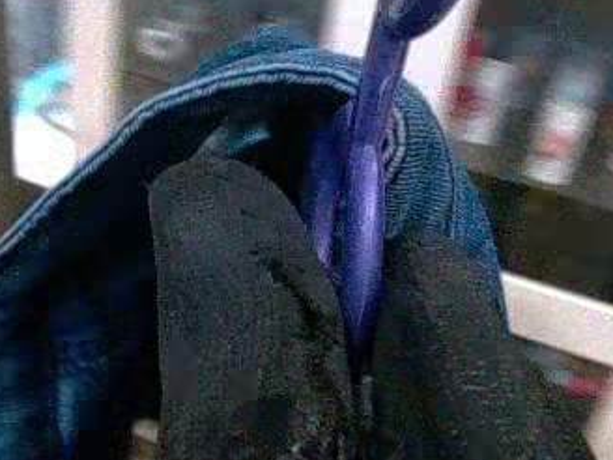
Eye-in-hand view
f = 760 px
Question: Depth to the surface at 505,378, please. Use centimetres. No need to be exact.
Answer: ~7 cm

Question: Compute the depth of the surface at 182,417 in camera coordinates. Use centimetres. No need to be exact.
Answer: ~6 cm

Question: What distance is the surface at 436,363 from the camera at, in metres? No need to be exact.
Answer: ~0.07 m

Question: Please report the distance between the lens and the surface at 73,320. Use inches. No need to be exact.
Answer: ~5 in

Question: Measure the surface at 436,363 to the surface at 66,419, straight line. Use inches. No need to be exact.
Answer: ~4 in

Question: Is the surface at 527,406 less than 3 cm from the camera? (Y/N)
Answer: N

